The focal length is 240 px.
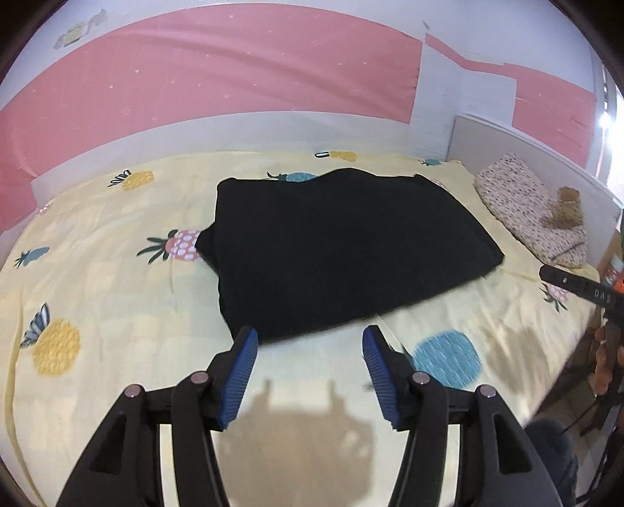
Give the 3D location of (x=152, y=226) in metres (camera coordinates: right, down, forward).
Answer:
(-0.333, -0.089, 0.432)

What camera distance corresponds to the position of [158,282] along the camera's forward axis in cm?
31.4

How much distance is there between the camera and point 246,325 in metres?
0.239

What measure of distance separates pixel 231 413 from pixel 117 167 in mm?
945

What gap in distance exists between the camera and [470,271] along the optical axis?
0.347m

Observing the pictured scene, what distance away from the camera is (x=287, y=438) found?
0.179m

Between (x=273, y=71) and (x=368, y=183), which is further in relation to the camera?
(x=273, y=71)

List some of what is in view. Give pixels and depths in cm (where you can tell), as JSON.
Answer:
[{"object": "black garment", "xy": [343, 250], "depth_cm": 29.3}, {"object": "yellow pineapple-print bedsheet", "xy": [98, 296]}, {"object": "white headboard", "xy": [527, 144]}, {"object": "tan soft toy", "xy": [566, 211]}, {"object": "speckled pillow", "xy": [530, 211]}]

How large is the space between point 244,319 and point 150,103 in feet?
2.669

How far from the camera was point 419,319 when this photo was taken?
30.8cm

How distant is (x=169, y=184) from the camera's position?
22.39 inches

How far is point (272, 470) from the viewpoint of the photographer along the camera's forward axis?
0.500ft

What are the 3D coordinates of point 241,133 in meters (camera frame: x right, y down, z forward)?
(-0.235, -0.471, 0.730)

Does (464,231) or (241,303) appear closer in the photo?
(241,303)

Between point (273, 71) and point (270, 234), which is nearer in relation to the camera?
point (270, 234)

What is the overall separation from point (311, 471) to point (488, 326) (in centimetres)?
32.3

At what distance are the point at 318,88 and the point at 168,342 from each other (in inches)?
35.41

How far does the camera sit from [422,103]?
83.7cm
